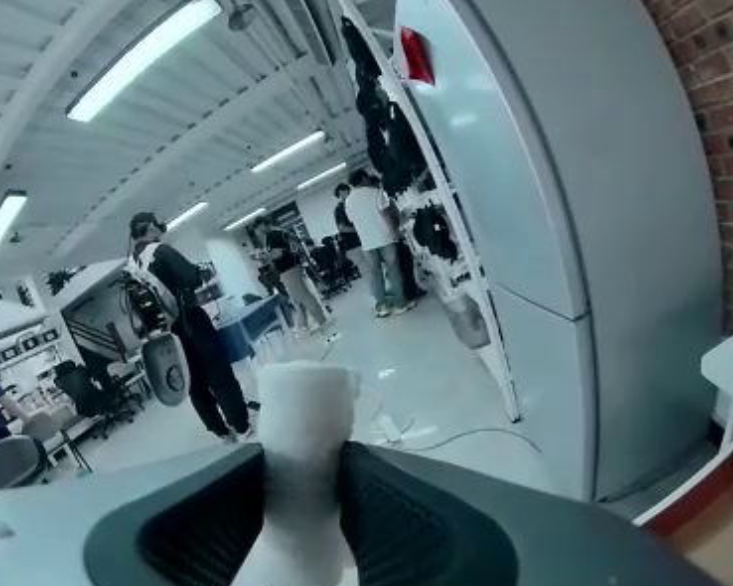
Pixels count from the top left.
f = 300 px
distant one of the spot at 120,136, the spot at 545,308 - The spot at 120,136.
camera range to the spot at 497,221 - 0.79 m.
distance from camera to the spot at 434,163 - 1.03 m.
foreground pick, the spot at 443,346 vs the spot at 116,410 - The spot at 443,346.
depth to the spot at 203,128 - 2.75 m.
